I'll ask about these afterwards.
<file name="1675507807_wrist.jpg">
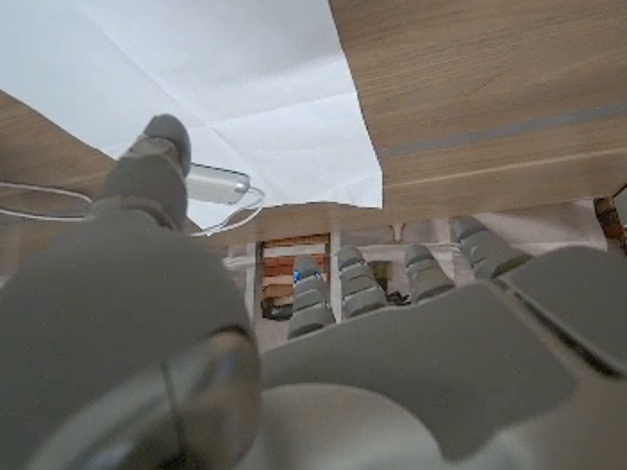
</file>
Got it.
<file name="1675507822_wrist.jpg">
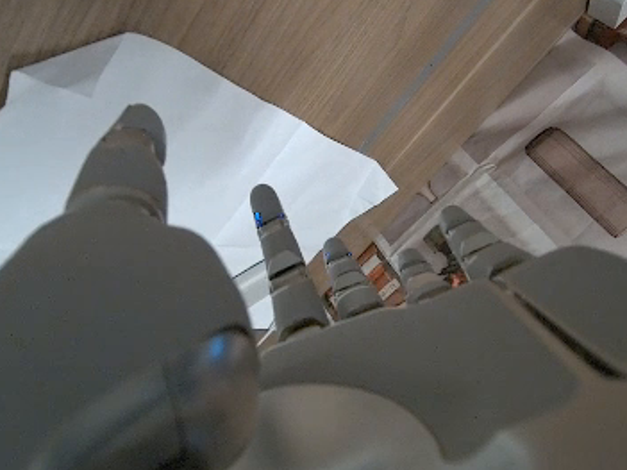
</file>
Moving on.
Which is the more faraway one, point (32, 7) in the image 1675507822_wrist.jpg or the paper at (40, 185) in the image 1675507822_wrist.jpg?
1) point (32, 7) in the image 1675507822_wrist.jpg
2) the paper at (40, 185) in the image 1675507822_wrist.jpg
2
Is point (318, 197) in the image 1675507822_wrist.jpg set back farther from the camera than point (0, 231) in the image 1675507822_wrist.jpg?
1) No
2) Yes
2
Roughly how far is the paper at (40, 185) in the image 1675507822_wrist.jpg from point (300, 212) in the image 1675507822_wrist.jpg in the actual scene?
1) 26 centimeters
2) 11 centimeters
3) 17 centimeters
1
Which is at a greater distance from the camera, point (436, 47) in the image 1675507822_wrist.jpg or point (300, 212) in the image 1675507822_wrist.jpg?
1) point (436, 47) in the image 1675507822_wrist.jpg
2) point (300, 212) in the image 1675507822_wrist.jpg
2
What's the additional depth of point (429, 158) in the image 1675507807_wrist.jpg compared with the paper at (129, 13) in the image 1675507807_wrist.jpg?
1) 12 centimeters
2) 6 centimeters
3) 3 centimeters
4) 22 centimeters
4
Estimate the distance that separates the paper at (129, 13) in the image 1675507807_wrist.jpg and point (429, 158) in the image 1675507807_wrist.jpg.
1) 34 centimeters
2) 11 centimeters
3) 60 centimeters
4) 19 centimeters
1
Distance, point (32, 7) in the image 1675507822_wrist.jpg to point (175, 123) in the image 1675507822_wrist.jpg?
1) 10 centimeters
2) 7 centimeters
1
